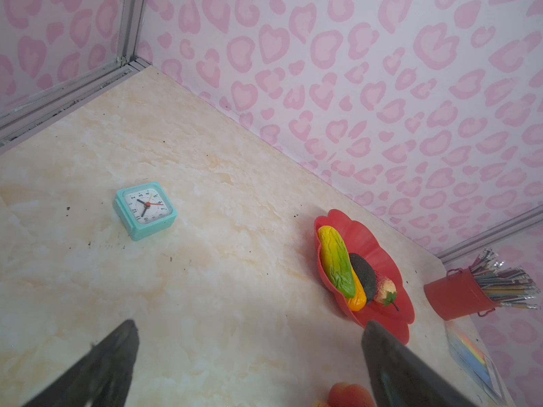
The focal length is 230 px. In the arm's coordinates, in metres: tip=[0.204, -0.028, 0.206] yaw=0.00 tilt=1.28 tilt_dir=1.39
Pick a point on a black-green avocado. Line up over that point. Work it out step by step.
Black-green avocado: pixel (366, 274)
Spot straight below the gripper: (137, 393)
Gap right in the image ≈ 0.358 m
Gap up in the image ≈ 0.182 m
Image right, in the arm's axes = (cos(yaw), sin(yaw)) = (cos(0.00), sin(0.00)) = (1.000, 0.000)
Image up, in the arm's axes = (-sin(yaw), cos(yaw)) = (0.000, 1.000)
Move = gap right × image right + gap up × image up = 0.358 × (1.000, 0.000) + 0.182 × (0.000, 1.000) = (0.358, 0.182) m
Target = tip + move = (0.204, -0.028) + (0.358, 0.182) = (0.562, 0.154) m
Distance to move = √(0.358² + 0.182²) = 0.402 m
Lined up before the move (within 0.02 m)? 0.402 ≥ 0.02, so no
